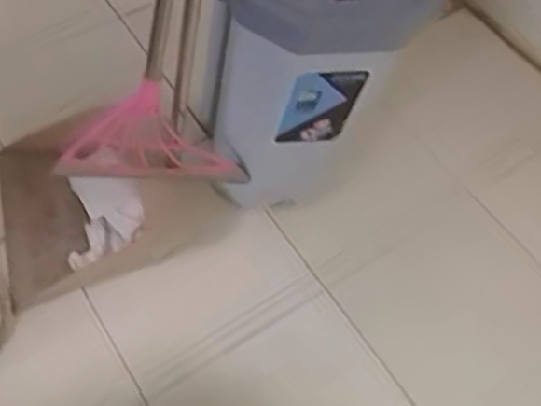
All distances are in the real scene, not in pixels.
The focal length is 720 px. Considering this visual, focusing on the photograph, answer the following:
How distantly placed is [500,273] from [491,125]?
24.1 cm

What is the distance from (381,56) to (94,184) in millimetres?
486

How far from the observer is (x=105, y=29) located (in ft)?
4.039

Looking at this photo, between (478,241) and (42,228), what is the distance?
26.34 inches

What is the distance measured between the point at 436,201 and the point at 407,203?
1.95 inches

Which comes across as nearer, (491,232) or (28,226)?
(28,226)

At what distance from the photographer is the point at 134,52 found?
3.952 ft

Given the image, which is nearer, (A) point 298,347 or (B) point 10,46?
(A) point 298,347

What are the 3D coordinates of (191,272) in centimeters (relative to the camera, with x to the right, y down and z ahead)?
(-11.8, 9.8, 106.6)

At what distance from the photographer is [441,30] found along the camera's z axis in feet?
4.366

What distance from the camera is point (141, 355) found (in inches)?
39.18

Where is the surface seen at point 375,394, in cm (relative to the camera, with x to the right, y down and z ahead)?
(13.3, 24.9, 104.1)

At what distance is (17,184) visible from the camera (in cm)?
105.7

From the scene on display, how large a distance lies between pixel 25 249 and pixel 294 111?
45.2 cm

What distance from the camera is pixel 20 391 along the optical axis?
3.095 feet

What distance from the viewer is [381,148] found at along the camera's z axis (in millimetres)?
1257

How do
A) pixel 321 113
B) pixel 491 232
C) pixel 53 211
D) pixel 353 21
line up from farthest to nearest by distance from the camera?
pixel 491 232, pixel 53 211, pixel 321 113, pixel 353 21

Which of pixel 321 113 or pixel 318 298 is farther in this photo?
pixel 318 298

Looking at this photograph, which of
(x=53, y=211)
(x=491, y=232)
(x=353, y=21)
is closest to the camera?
(x=353, y=21)

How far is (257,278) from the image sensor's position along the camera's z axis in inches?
43.01

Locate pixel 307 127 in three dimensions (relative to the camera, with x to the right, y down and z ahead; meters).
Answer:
(0.044, -0.097, 0.915)

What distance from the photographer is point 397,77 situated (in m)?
1.305

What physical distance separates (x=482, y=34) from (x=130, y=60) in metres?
0.627
